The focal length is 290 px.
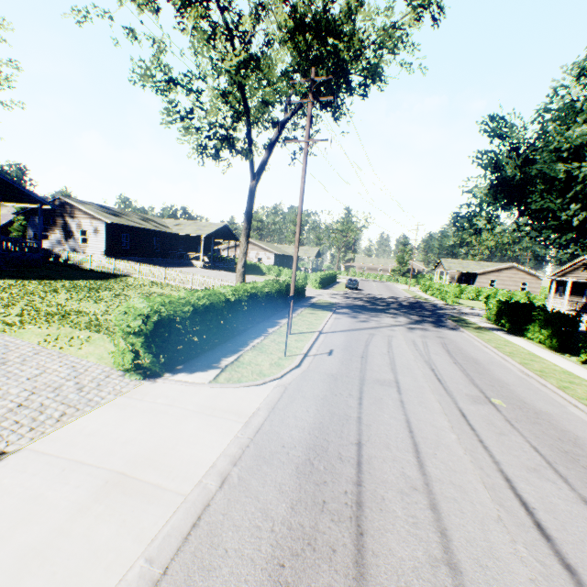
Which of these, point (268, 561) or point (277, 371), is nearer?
point (268, 561)

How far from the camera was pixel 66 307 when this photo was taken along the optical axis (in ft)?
44.8

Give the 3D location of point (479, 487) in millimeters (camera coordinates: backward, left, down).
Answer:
(-5227, -3307, 3454)

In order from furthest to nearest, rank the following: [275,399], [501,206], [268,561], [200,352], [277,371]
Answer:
[501,206], [200,352], [277,371], [275,399], [268,561]

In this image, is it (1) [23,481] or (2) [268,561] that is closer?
(2) [268,561]

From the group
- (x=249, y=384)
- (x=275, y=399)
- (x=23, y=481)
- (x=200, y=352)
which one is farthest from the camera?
(x=200, y=352)

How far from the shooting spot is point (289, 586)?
3.35m

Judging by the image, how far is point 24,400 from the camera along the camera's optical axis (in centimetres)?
639

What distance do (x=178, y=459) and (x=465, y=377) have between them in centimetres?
1013

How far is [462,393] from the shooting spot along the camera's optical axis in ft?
30.6

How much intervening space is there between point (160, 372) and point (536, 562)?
857 centimetres

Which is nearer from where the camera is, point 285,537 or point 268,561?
point 268,561

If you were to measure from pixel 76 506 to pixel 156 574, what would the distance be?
1.59m

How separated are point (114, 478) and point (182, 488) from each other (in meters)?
1.07

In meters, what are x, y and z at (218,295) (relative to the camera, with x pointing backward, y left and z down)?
(-11.59, 2.95, 0.09)

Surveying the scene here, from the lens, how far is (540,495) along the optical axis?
5.15 meters

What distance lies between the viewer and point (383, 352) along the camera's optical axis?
13.0m

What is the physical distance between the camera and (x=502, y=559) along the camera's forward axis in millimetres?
3920

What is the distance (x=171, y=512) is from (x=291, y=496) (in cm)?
176

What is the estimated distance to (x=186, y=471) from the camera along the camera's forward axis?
4906 mm

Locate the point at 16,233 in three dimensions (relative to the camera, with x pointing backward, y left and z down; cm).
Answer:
(-5134, 4838, -1051)

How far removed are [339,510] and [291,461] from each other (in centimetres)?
122

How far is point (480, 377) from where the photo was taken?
11008 mm
